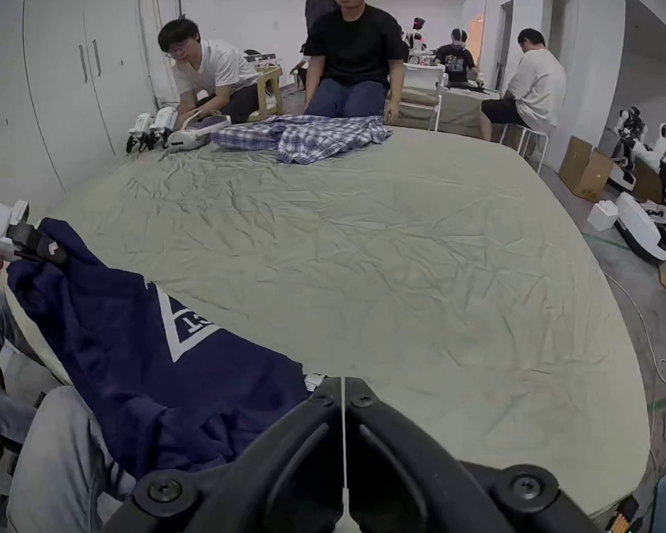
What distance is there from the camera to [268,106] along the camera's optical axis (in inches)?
54.80

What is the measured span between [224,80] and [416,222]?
51.81 inches

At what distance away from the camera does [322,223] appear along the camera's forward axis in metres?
0.479

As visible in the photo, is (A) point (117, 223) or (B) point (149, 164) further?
(B) point (149, 164)

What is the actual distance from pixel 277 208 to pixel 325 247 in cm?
16.1

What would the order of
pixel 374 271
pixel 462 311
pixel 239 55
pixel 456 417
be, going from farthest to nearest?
pixel 239 55 → pixel 374 271 → pixel 462 311 → pixel 456 417

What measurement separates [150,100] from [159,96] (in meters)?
0.100

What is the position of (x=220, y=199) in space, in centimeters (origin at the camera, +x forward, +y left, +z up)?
(56.7, 26.6, 15.7)

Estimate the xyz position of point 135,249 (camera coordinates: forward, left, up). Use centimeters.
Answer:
(45.7, 42.4, 3.6)

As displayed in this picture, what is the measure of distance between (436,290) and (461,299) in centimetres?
3.9

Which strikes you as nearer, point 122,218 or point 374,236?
point 374,236

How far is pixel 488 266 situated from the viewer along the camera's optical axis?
387 mm

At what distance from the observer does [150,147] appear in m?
0.944

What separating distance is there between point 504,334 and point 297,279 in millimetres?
309

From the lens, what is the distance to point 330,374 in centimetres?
28.4

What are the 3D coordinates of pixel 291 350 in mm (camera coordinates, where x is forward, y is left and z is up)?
(308, 52, -103)

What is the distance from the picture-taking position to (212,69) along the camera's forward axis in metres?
1.022

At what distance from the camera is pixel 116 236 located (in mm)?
497

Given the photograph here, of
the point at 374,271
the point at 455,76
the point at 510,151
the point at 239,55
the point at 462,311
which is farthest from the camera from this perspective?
the point at 455,76

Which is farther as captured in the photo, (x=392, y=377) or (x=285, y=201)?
(x=285, y=201)

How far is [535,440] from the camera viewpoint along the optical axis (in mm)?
194

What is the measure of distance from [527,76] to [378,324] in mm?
1972

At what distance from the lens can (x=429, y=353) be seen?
29.4 centimetres
